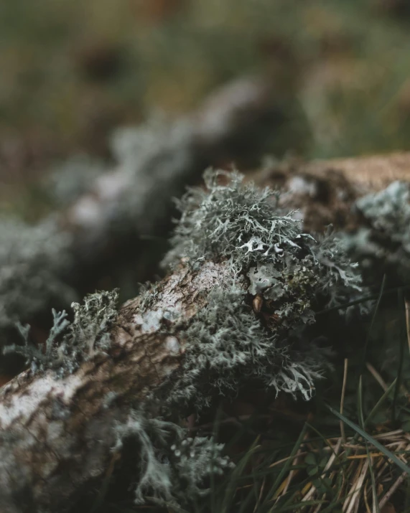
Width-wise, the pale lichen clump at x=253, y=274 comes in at 60 mm.
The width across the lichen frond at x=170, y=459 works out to 32 mm.
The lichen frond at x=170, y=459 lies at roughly 184 mm from the camera.
